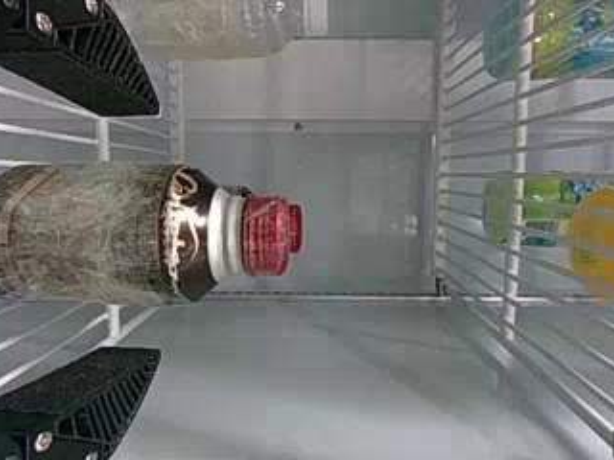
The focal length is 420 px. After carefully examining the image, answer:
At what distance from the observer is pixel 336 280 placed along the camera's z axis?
46.8cm

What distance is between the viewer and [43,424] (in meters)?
0.114

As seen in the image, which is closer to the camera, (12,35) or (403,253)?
(12,35)

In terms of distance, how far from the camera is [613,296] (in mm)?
189

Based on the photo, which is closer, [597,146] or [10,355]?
[10,355]

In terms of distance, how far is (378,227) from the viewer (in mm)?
462

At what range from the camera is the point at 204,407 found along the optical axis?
0.773ft

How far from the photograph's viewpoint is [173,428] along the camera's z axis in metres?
0.215

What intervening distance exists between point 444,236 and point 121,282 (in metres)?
0.344

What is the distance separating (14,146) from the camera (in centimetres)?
40.3

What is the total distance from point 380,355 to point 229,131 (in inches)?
11.17

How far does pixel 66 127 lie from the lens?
42.0cm

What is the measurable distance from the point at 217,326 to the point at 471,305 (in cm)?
23.0

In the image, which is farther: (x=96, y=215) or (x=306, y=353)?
(x=306, y=353)

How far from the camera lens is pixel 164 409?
232 mm

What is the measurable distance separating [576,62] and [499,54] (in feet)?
0.168

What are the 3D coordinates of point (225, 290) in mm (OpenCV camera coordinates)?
(-90, 67, 461)

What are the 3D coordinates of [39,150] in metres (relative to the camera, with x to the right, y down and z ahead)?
(-0.260, -0.078, 0.405)

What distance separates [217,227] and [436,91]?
34.4cm

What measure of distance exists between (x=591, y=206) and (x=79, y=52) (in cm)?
23.0

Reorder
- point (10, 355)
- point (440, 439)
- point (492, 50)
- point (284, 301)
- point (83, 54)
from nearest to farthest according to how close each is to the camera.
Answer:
1. point (83, 54)
2. point (440, 439)
3. point (10, 355)
4. point (492, 50)
5. point (284, 301)

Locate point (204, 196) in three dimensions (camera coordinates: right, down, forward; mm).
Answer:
(-44, -14, 178)

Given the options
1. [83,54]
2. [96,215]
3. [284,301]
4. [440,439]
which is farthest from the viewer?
[284,301]
